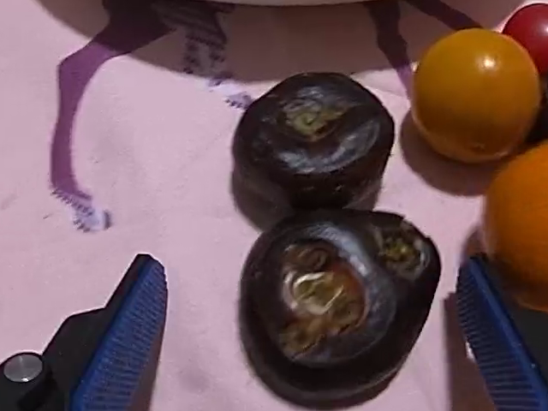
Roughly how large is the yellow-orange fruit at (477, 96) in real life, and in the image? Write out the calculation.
Actual size: about 3.7 cm
Opposite edges: (477, 28), (477, 165)
Apparent size = 165 - 28 = 137 px
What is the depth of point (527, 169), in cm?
11.2
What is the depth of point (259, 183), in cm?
12.9
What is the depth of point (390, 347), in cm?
10.2
